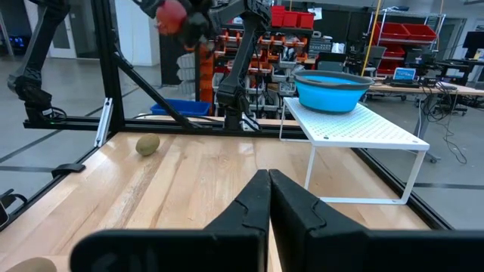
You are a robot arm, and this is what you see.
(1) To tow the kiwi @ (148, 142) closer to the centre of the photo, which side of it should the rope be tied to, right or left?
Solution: Right.
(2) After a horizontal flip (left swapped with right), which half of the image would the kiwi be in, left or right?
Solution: Right.
